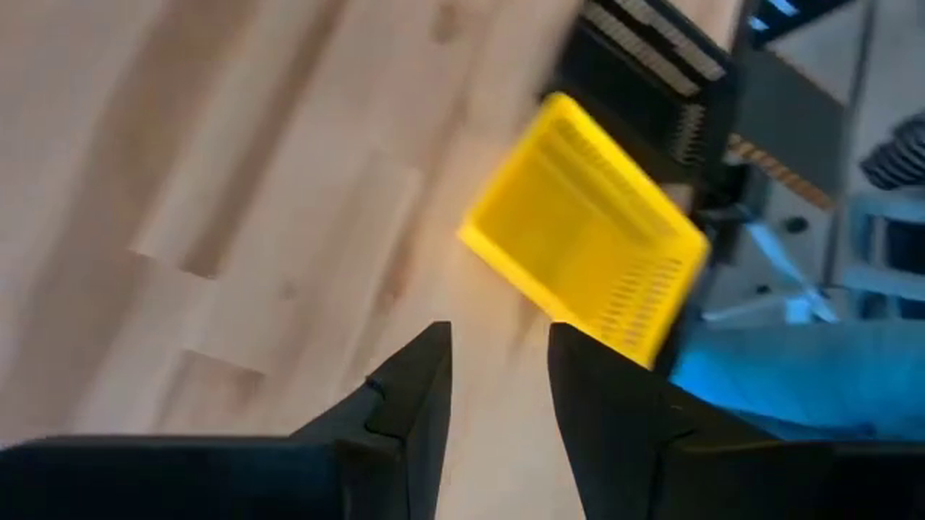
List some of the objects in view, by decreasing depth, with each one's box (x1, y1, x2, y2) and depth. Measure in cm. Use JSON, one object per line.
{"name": "black plastic crate", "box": [548, 0, 739, 185], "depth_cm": 40.3}
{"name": "yellow plastic basket", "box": [460, 94, 708, 368], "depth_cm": 36.2}

